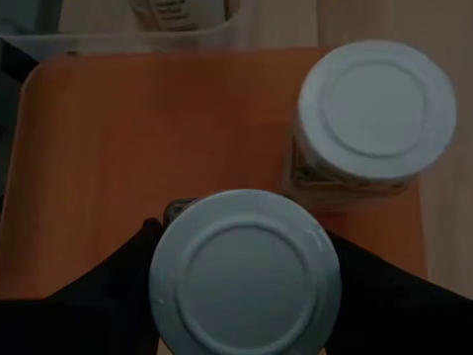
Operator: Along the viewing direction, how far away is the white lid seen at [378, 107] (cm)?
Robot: about 9.5 centimeters
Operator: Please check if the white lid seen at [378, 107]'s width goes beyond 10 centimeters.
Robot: no
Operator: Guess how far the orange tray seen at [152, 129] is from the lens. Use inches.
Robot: about 8.6 inches
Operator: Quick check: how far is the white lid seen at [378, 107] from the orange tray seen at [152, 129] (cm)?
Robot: about 15.3 centimeters
